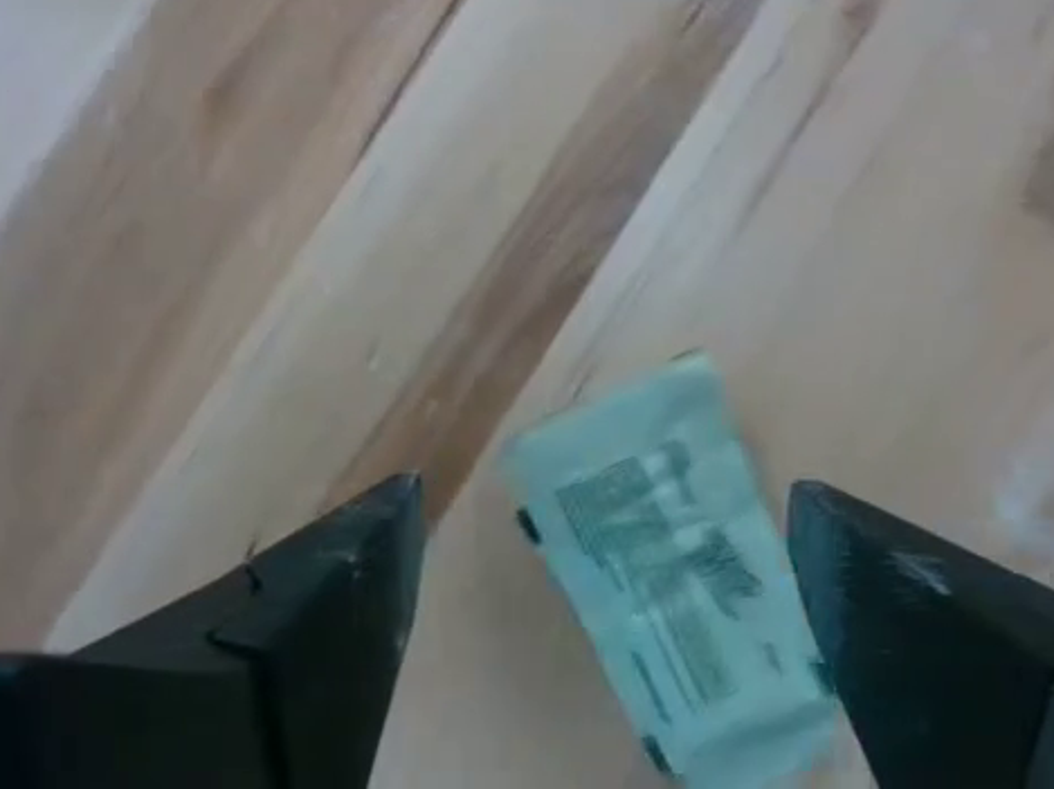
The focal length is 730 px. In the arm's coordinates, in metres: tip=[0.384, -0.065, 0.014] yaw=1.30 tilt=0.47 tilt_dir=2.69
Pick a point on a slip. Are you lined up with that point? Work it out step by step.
Slip: at (677, 569)
Going straight down, the gripper lands at: (608, 516)
Error right in the picture ≈ 0.012 m
Error up in the picture ≈ -0.009 m
Picture right, in the arm's axes = (cos(yaw), sin(yaw)) = (cos(1.30), sin(1.30)) = (0.267, 0.964)
Picture up, in the arm's axes = (-sin(yaw), cos(yaw)) = (-0.964, 0.267)
Move = error right × picture right + error up × picture up = 0.012 × (0.267, 0.964) + (-0.009) × (-0.964, 0.267) = (0.012, 0.009) m
New position = tip + move = (0.384, -0.065) + (0.012, 0.009) = (0.396, -0.056) m
Distance to move = √(0.012² + 0.009²) = 0.015 m
Lined up (within 0.02 m)? 0.015 < 0.02, so yes
